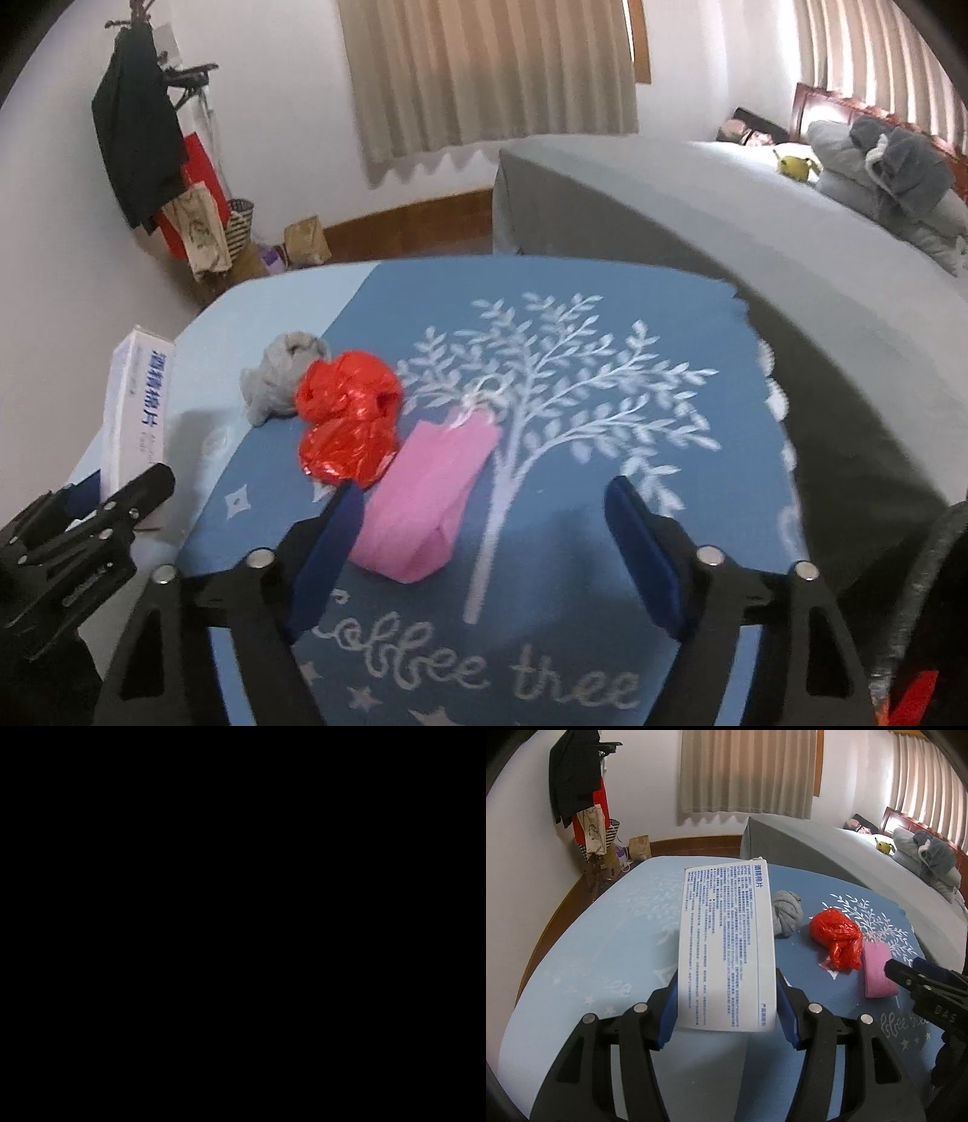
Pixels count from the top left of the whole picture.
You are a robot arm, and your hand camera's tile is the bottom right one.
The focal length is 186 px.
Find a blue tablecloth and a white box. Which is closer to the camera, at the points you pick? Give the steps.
Blue tablecloth: pixel (585, 947), depth ≈ 17.4 cm
White box: pixel (727, 947), depth ≈ 9.7 cm
Depths: 9.7 < 17.4
Answer: white box
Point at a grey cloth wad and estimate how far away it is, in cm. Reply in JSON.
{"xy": [787, 914], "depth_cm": 18.2}
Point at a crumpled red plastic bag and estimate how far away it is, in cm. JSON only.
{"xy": [837, 937], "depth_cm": 16.1}
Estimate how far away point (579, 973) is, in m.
0.146
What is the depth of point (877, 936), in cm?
20.6
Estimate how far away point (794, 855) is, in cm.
92.3
